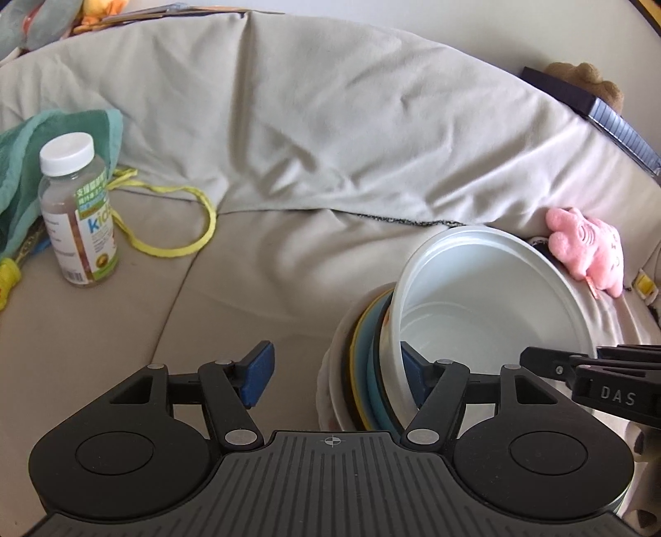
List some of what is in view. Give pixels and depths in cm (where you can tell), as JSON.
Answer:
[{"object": "yellow cord", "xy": [175, 253]}, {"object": "green towel", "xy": [24, 165]}, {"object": "white bowl", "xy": [488, 305], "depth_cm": 18.4}]

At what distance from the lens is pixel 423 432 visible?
62 mm

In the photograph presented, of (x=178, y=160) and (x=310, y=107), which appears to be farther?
(x=178, y=160)

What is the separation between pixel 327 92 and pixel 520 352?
0.389m

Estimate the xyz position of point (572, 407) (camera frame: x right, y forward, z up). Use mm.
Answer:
(65, 59, -36)

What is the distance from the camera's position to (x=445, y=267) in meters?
0.175

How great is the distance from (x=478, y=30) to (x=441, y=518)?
2.541 ft

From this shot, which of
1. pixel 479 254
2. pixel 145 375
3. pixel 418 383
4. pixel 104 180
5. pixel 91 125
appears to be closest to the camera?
pixel 145 375

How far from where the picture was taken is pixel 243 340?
0.277 m

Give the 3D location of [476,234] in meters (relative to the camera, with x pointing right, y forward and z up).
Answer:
(0.082, 0.162, 0.022)

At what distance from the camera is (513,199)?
1.489 ft

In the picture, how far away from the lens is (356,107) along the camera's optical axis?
391mm

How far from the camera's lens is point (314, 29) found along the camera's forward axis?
323mm

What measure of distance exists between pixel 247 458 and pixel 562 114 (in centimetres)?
60.6

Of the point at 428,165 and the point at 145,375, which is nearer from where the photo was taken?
the point at 145,375

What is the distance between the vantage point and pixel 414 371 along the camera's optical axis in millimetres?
108

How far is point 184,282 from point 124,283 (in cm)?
7.5

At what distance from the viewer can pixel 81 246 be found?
23.7 centimetres
